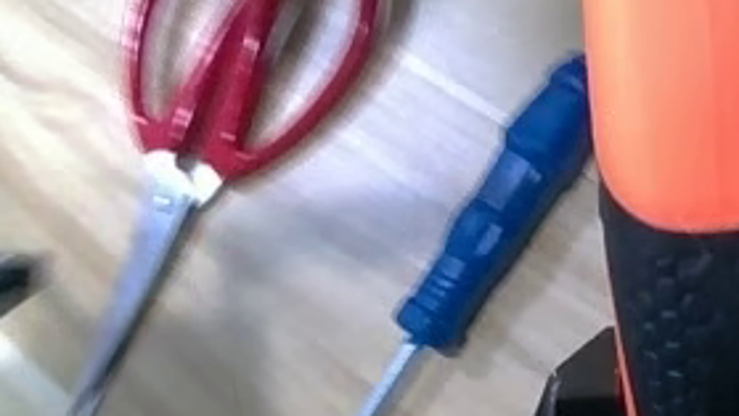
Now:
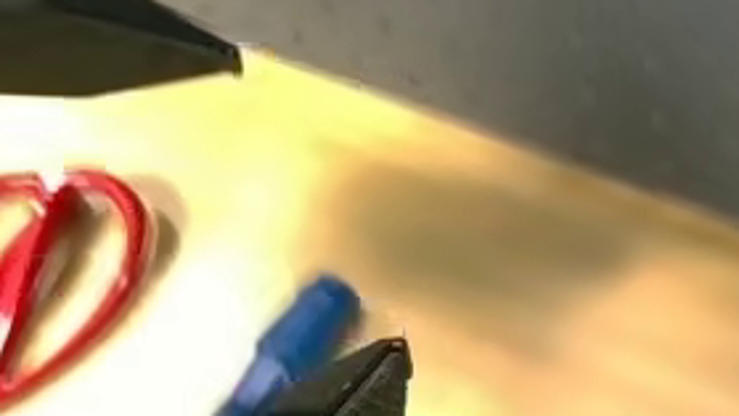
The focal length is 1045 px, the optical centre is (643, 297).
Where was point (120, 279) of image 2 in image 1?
[356, 41]
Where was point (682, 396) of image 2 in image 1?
out of view
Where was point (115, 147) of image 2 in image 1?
out of view
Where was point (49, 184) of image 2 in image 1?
out of view
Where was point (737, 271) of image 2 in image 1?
out of view
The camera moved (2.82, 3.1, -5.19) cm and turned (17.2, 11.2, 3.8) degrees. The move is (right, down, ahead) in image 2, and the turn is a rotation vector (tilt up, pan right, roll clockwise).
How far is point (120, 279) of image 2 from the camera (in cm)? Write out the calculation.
In image 1: (356, 41)
Lens distortion: small
Corrected for the turn = (356, 41) rotated by (-17.2, -11.2, -3.8) degrees = (123, 381)
Disparity in y = 381 - 279 = 102 px
Pixels from centre = 381 - 297 = 84 px
Depth = (focal length * move down - pixels from centre * move ahead) / disparity = (1045 * 3.1 - 84 * (-5.19)) / 102 = (3239.5 - (-435.96)) / 102 = 3675.46 / 102 = 36.0 cm
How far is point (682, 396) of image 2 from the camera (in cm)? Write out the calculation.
In image 1: out of view, so can't triangulate
Estimated depth: about 32.6 cm
